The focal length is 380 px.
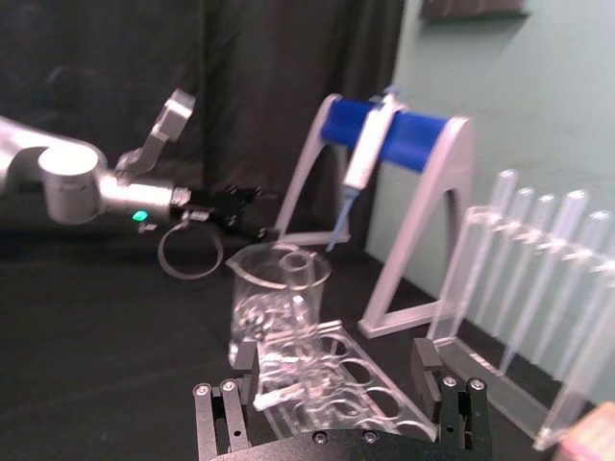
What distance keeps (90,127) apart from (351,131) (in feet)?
1.861

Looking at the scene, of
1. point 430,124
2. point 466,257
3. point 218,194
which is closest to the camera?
point 466,257

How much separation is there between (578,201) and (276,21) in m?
0.774

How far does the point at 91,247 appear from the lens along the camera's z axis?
59.1 cm

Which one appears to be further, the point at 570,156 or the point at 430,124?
the point at 570,156

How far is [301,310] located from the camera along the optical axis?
13.23 inches

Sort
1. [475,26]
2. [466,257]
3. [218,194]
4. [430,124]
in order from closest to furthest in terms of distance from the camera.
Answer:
[466,257] → [430,124] → [218,194] → [475,26]

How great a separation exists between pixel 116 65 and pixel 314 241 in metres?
0.541

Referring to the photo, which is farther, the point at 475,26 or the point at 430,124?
the point at 475,26

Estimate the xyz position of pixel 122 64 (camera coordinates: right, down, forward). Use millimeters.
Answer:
(-379, -343, 772)

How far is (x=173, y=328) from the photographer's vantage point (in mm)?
438

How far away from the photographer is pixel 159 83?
815mm

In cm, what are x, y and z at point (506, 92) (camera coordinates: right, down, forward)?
(40.8, -28.3, 76.5)

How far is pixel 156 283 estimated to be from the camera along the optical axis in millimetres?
522

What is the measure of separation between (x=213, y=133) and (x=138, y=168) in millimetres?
486

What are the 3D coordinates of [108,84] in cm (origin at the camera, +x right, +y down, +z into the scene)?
(-41.0, -30.4, 77.4)

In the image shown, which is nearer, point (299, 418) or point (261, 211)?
point (299, 418)

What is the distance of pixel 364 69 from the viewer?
0.891 metres

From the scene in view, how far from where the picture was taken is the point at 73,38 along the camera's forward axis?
0.722 metres

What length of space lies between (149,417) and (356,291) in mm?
350

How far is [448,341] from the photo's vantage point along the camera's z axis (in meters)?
0.474

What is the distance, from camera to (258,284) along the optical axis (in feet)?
1.083

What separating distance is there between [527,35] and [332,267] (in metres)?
0.583
